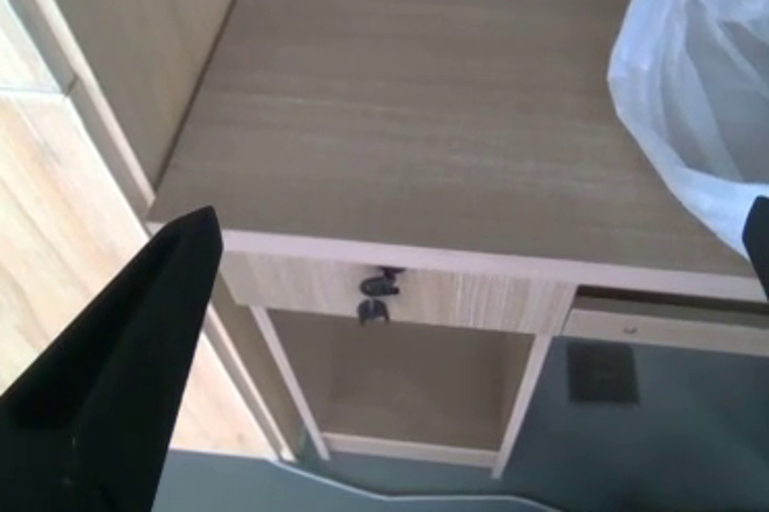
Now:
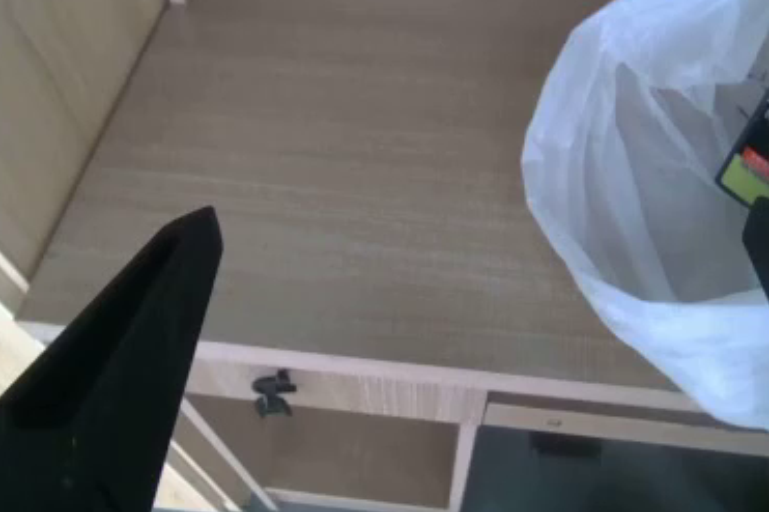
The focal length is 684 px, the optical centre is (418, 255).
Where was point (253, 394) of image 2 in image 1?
[357, 300]
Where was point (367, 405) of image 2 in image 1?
[453, 317]
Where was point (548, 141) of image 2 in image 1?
[630, 61]
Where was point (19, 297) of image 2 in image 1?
[146, 203]
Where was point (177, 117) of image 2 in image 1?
[276, 48]
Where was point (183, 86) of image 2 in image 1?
[278, 21]
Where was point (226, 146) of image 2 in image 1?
[325, 73]
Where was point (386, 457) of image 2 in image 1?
[438, 403]
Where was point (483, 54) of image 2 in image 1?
out of view
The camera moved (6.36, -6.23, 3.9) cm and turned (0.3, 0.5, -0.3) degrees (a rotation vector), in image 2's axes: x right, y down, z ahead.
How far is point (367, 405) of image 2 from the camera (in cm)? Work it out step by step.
Match in image 1: (453, 317)
Lens distortion: small
Without the rotation = (453, 317) rotated by (-0.3, -0.5, 0.3) degrees = (447, 321)
Disparity in y = 321 − 405 = -84 px
Pixels from centre = 321 − 255 = 66 px
Depth = (focal length × move down − pixels from centre × move ahead) ÷ disparity = (684 × (-6.23) − 66 × 3.9) ÷ (-84) = (-4261.32 − 257.4) ÷ (-84) = -4518.72 ÷ (-84) = 53.8 cm
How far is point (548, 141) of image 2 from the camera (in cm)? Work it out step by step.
Match in image 1: (630, 61)
Lens distortion: small
Without the rotation = (630, 61) rotated by (-0.3, -0.5, 0.3) degrees = (624, 66)
Disparity in x = 624 − 548 = 76 px
Pixels from centre = 624 − 418 = 206 px
Depth = (focal length × move right − pixels from centre × move ahead) ÷ disparity = (684 × 6.36 − 206 × 3.9) ÷ 76 = (4350.24 − 803.4) ÷ 76 = 3546.84 ÷ 76 = 46.7 cm
